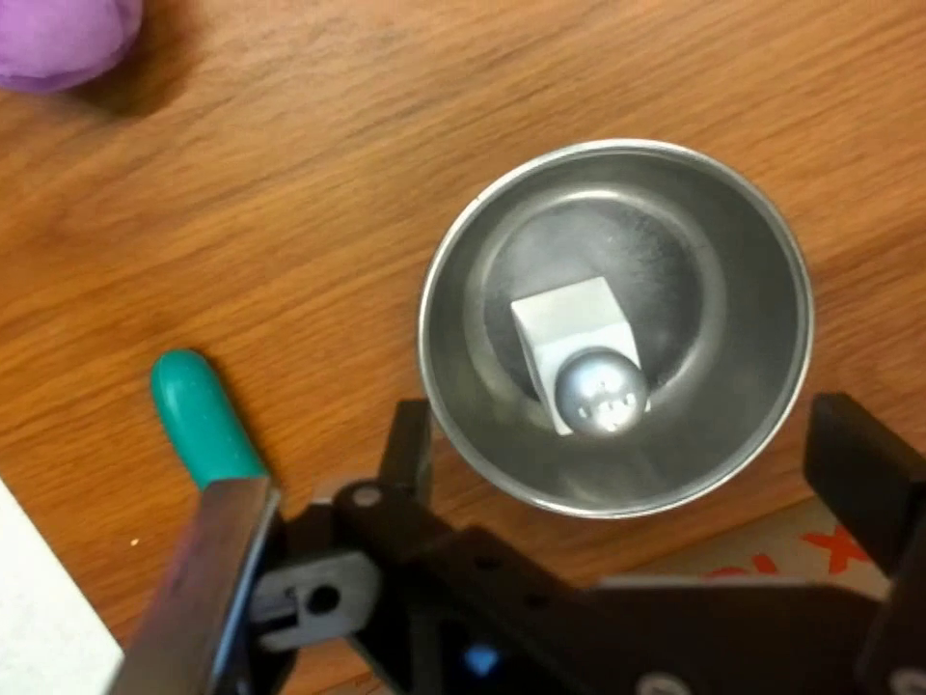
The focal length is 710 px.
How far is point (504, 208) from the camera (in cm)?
22.4
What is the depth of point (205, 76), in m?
0.245
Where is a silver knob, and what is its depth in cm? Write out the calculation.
Position in the image: (601, 382)
Edges: (555, 392), (648, 392)
Span in pixels = 648 - 555 = 93 px
Physical span ≈ 2.9 cm
Distance from the camera = focal length · physical span / span in pixels = 710 · 2.9 / 93 = 22.1 cm
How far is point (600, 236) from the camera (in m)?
0.247
